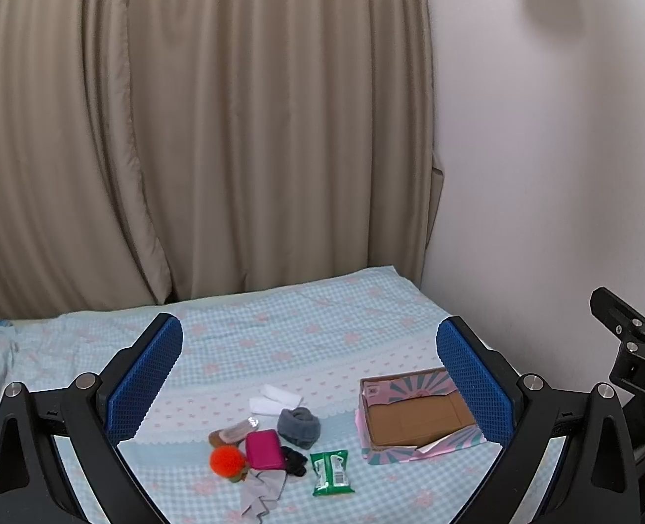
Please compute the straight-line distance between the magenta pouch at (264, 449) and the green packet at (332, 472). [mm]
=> 151 millimeters
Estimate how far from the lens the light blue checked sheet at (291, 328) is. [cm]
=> 97.6 centimeters
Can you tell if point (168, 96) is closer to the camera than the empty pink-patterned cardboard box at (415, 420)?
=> no
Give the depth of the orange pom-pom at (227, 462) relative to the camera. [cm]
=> 50.0 centimeters
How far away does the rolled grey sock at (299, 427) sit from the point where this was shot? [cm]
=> 59.3 centimeters
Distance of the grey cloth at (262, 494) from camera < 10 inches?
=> no
